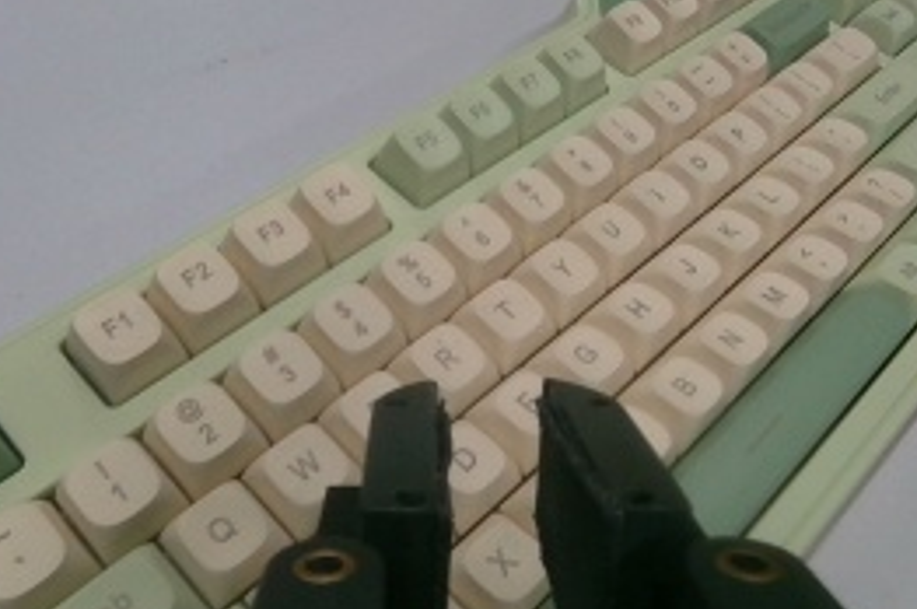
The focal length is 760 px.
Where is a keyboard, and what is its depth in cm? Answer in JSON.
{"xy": [715, 218], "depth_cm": 18.9}
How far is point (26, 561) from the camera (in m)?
0.13
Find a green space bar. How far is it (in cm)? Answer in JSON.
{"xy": [736, 467], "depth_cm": 15.2}
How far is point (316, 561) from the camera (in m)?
0.07
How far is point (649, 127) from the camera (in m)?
0.20
